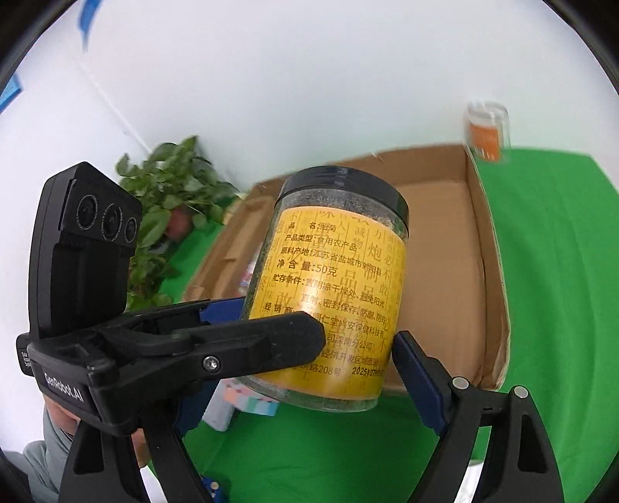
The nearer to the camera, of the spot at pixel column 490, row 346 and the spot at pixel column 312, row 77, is the spot at pixel column 490, row 346.
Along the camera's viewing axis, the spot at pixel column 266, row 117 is twenty inches out.
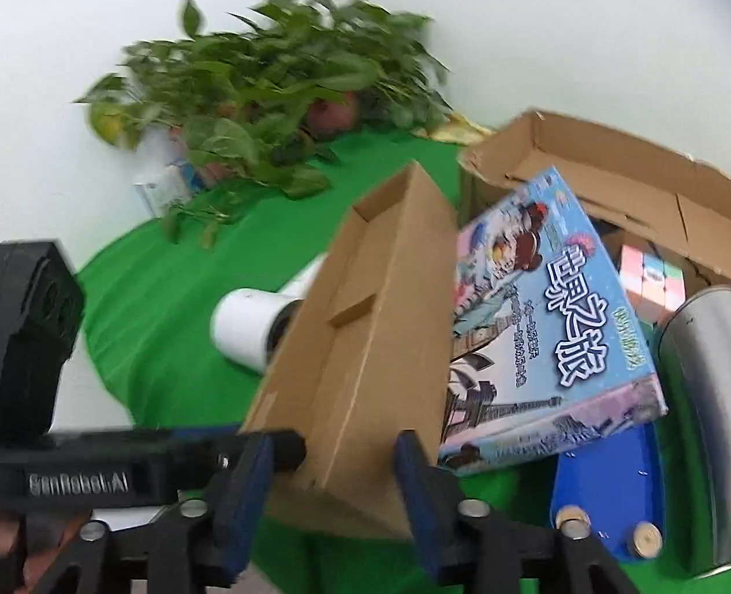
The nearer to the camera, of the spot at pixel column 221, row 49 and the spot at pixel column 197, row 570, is the spot at pixel column 197, row 570.
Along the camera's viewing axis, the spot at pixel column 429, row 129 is twenty-eight inches out.
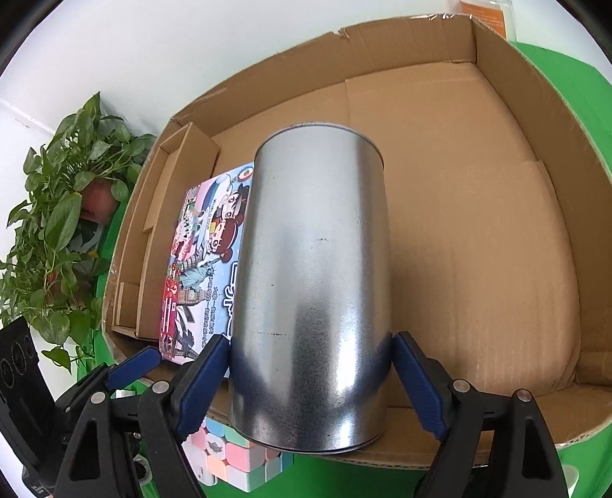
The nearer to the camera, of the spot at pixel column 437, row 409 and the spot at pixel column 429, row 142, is the spot at pixel column 437, row 409.
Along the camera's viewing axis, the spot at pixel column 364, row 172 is four inches out.
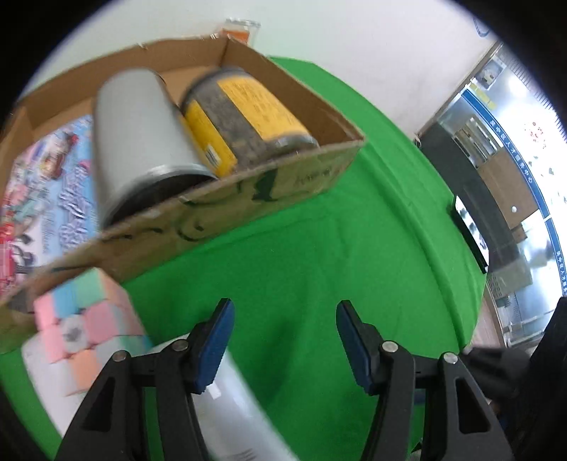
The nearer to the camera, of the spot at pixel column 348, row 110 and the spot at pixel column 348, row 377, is the spot at pixel column 348, row 377.
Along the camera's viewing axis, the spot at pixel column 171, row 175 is four inches out.
